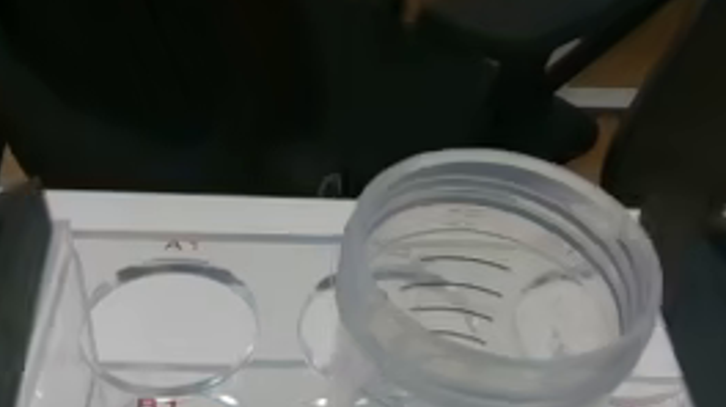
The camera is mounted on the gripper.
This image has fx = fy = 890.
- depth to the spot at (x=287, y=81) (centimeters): 49.7
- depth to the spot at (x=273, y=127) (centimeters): 52.1
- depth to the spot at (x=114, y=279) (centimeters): 24.2
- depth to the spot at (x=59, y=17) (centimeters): 64.5
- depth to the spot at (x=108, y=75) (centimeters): 61.4
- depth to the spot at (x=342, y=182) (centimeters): 52.9
